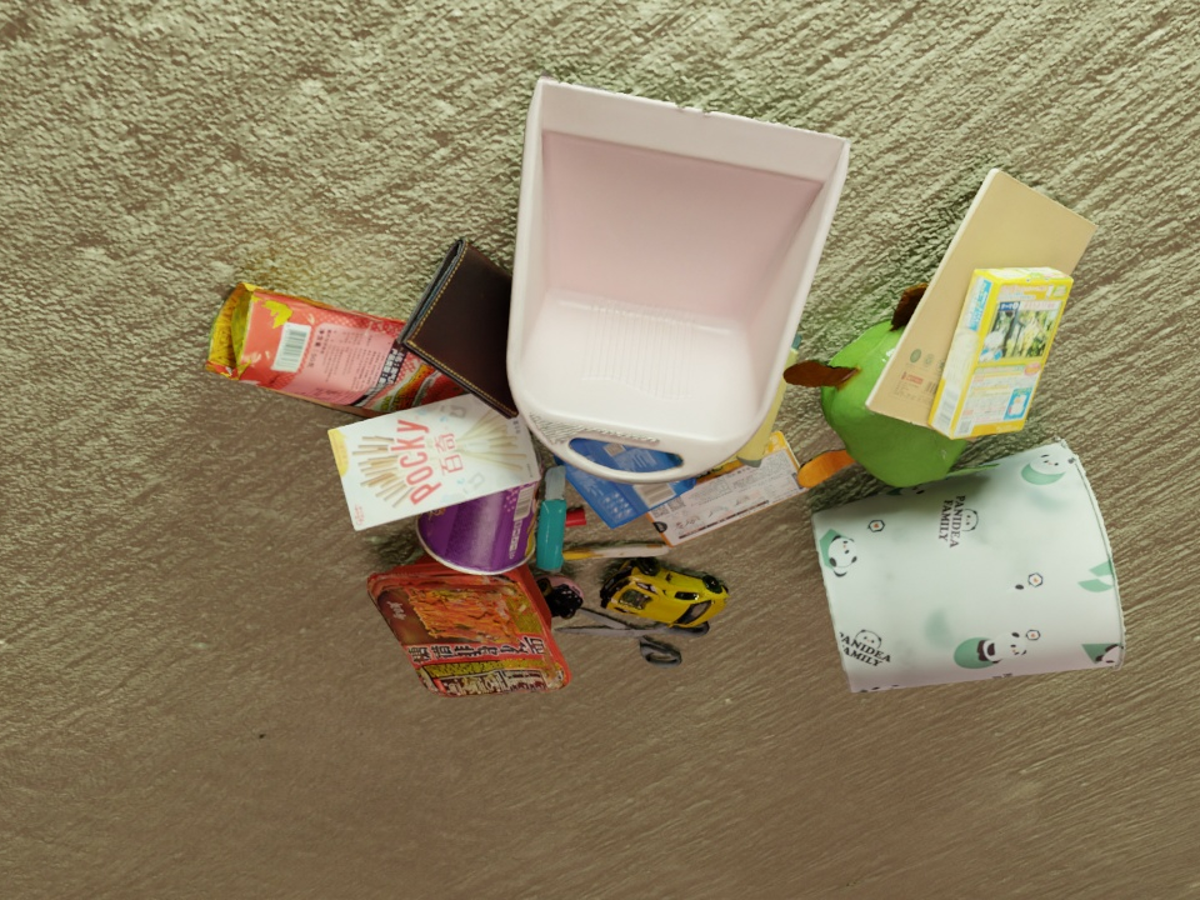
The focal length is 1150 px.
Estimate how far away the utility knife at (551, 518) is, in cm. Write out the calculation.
Opposite edges: (554, 466), (548, 572)
Actual span across the line of sight ≈ 10.0 cm
Apparent span = √((554 - 548)² + (572 - 466)²) = 106 px
Distance from the camera = focal length · actual span / apparent span = 1150 · 10.0 / 106 = 108.5 cm
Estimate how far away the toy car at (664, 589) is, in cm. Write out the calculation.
Opposite edges: (605, 576), (725, 608)
Actual span across the line of sight ≈ 13.2 cm
Apparent span = √((725 - 605)² + (608 - 576)²) = 124 px
Distance from the camera = focal length · actual span / apparent span = 1150 · 13.2 / 124 = 122.4 cm
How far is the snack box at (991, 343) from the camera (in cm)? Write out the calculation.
Opposite edges: (1026, 268), (971, 439)
Actual span across the line of sight ≈ 14.7 cm
Apparent span = √((1026 - 971)² + (439 - 268)²) = 180 px
Distance from the camera = focal length · actual span / apparent span = 1150 · 14.7 / 180 = 93.9 cm
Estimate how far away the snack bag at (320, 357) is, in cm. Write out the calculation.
Opposite edges: (212, 330), (464, 390)
Actual span across the line of sight ≈ 20.5 cm
Apparent span = √((464 - 212)² + (390 - 330)²) = 259 px
Distance from the camera = focal length · actual span / apparent span = 1150 · 20.5 / 259 = 91.0 cm
